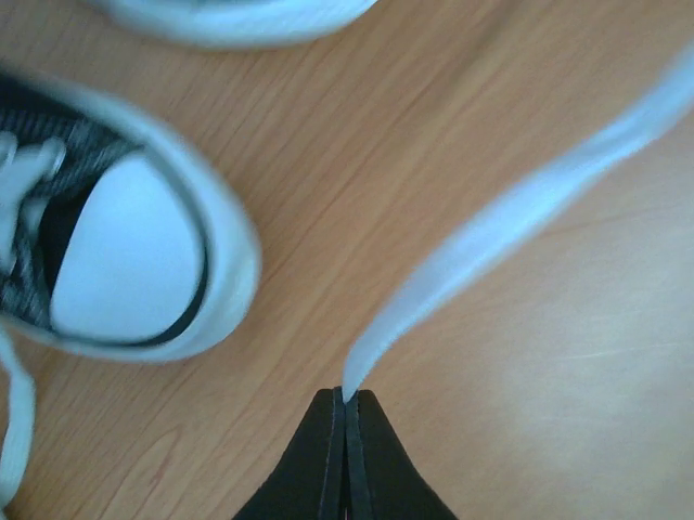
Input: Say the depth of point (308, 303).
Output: 17.0 centimetres
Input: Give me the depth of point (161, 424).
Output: 18.1 centimetres
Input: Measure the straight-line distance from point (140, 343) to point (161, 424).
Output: 5.9 centimetres
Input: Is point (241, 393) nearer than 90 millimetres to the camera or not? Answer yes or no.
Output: no
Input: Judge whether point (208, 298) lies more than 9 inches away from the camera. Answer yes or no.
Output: no
